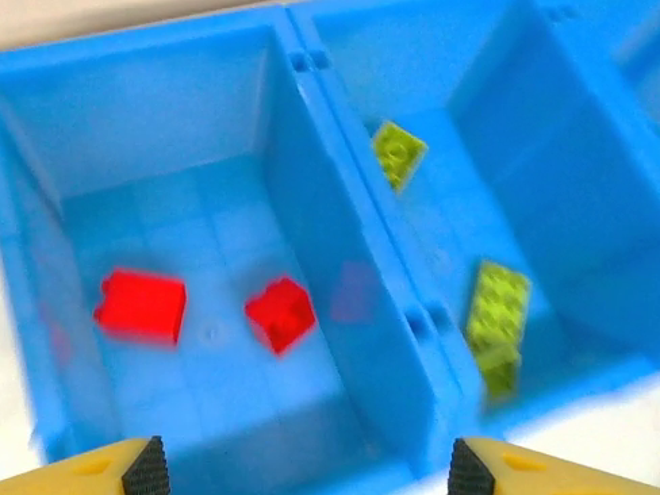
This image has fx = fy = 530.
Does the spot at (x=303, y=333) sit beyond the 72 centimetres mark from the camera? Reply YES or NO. NO.
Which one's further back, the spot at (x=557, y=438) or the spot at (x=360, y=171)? The spot at (x=557, y=438).
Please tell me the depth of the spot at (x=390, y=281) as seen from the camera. About 22.1 centimetres.
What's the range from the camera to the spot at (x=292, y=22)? About 26.4 centimetres.
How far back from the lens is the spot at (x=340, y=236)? About 25.4 centimetres.
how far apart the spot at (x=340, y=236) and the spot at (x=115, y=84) About 12.8 centimetres.
